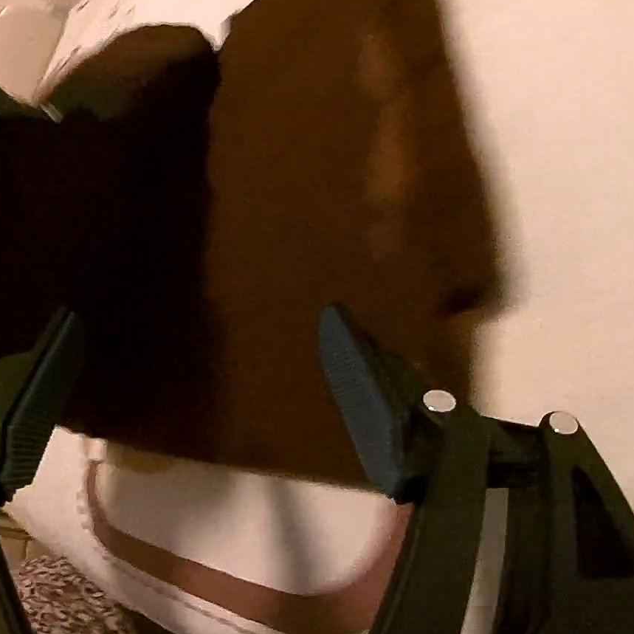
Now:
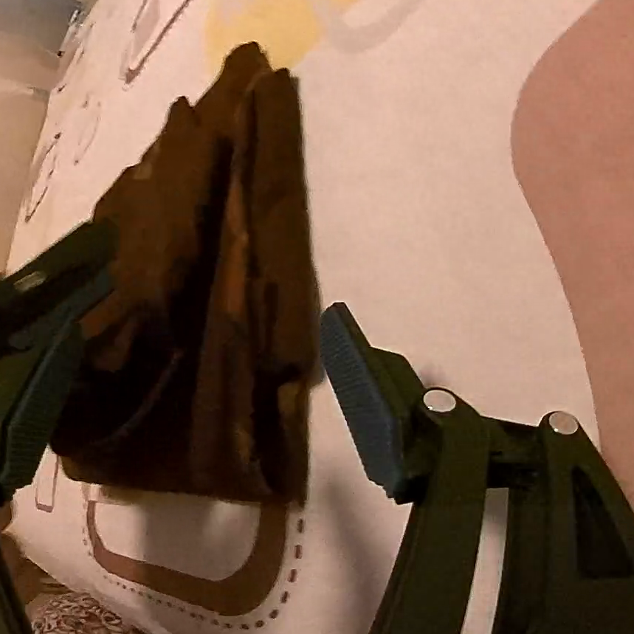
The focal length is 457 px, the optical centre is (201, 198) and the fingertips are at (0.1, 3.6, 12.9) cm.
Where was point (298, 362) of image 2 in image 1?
[476, 283]
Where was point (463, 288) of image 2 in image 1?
out of view
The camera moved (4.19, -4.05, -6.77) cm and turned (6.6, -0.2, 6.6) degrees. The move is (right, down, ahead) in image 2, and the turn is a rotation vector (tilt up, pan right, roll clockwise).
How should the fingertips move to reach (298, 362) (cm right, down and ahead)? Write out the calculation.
Match in image 1: (476, 283)
Lens distortion: too large to triangulate
Estimated depth ≈ 17.4 cm
Right of the camera ≈ 3.9 cm
Down from the camera ≈ 6.7 cm
Offset = (right, down, depth) − fingertips = (3.9, 6.7, 17.4) − (0.1, 3.6, 12.9) = (3.8, 3.1, 4.5) cm
Between the fingers? no
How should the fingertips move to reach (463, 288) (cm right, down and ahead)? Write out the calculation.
Match in image 1: out of view, so can't triangulate
Estimated depth ≈ 12.9 cm
Right of the camera ≈ 8.5 cm
Down from the camera ≈ 2.9 cm
Offset = (right, down, depth) − fingertips = (8.5, 2.9, 12.9) − (0.1, 3.6, 12.9) = (8.4, -0.7, 0.0) cm
Between the fingers? no
